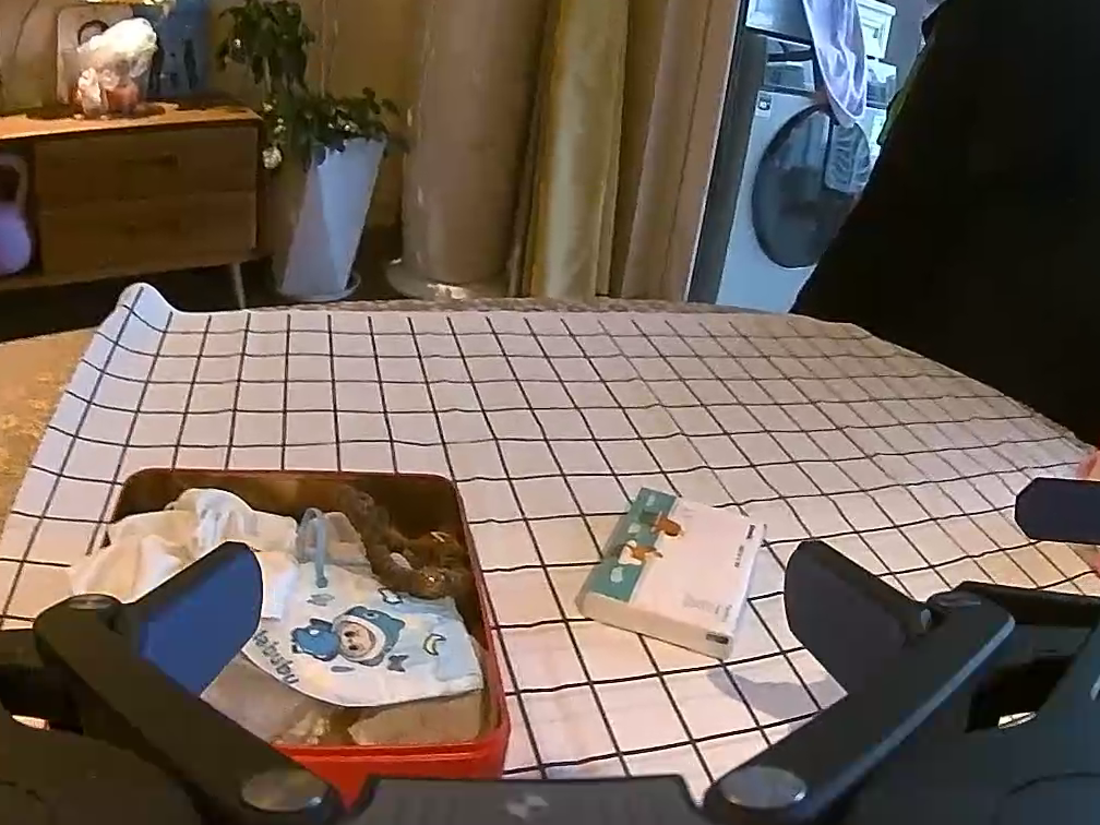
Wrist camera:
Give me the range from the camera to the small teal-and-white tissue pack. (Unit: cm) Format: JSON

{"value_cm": 44.9}

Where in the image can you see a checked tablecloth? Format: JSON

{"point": [643, 391]}

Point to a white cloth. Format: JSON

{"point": [174, 539]}

